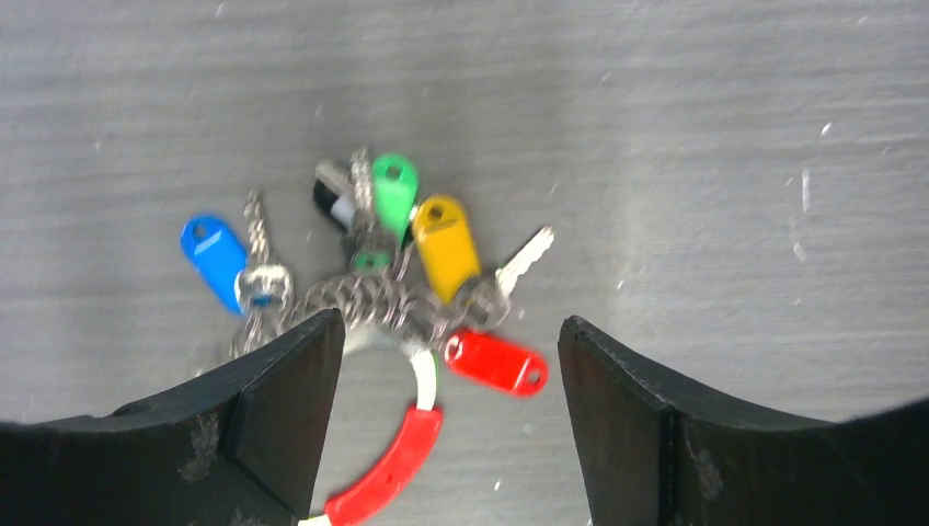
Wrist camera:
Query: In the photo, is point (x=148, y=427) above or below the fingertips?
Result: below
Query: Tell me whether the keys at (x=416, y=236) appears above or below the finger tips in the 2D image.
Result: above
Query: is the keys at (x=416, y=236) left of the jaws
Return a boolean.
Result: true
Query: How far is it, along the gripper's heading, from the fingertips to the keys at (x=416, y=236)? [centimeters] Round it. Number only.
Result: 6
